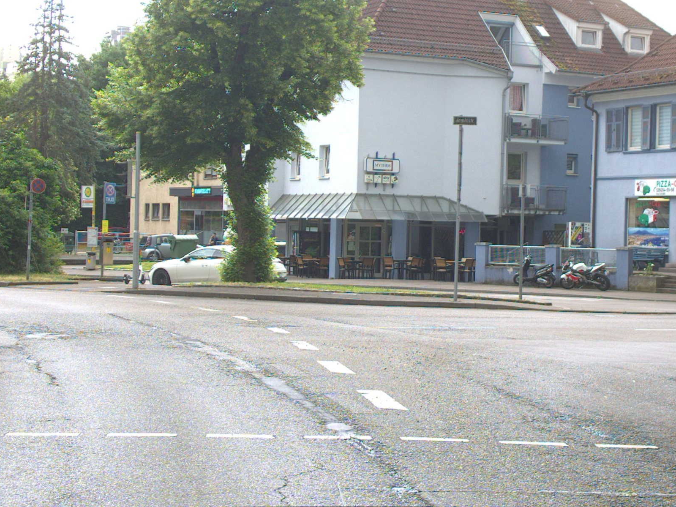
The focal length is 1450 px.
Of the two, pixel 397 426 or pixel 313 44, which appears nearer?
pixel 397 426

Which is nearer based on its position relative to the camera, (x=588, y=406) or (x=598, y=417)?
(x=598, y=417)

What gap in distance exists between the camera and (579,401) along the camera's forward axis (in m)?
13.7

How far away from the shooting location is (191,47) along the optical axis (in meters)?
36.5

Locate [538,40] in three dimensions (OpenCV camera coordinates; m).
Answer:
(8.52, -9.02, 61.69)

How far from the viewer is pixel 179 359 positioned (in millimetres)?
16714

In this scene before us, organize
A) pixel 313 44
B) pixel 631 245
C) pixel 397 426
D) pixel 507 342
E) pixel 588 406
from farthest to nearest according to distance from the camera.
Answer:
pixel 631 245 → pixel 313 44 → pixel 507 342 → pixel 588 406 → pixel 397 426

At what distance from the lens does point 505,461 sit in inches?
382

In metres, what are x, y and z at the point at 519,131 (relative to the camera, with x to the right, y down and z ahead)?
(7.31, -4.88, 58.27)

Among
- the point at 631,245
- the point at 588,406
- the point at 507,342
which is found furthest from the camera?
the point at 631,245

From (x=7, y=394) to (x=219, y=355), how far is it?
15.7ft

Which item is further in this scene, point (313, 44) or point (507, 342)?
point (313, 44)

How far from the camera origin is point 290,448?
33.0 feet

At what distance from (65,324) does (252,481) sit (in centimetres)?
1388

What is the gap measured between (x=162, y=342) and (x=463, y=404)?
7.10m

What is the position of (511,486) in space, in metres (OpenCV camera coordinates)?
(1.05, 1.40, 8.78)

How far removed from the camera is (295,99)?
38839mm

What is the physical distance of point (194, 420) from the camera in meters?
11.5

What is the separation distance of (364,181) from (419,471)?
47853 millimetres

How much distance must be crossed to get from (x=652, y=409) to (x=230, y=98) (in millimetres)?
25070

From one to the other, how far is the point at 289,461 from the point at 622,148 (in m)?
46.1

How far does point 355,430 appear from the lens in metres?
11.0

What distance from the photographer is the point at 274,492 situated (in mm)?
8375
